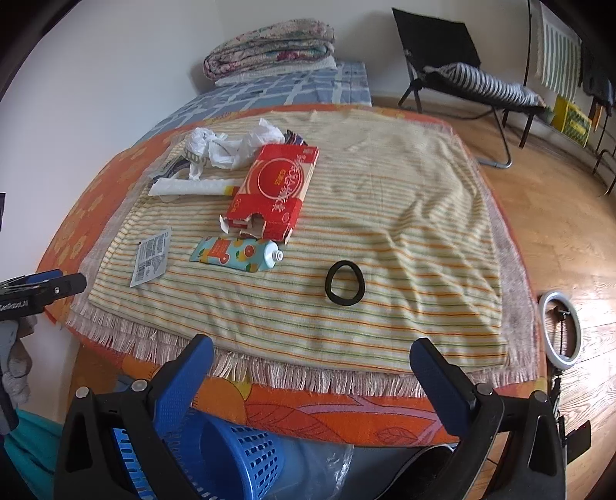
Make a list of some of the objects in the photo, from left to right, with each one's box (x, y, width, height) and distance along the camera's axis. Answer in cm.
- white plastic tube: [149, 178, 94, 18], 29.1 cm
- white plastic bag: [185, 118, 100, 62], 30.9 cm
- red cardboard box: [221, 144, 98, 99], 24.4 cm
- black hair tie: [325, 260, 40, 46], 19.4 cm

